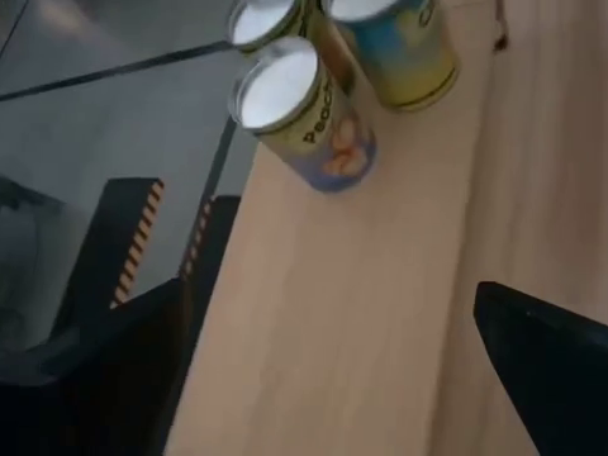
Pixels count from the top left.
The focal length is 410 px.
Identify whichever of point (67, 95) and point (332, 395) lies farther from the camera.
=> Point (67, 95).
Point (566, 214) closer than 13 centimetres to the lens?
=> No.
Check which of point (166, 323) and point (75, 370) is farther from the camera.
=> Point (166, 323).
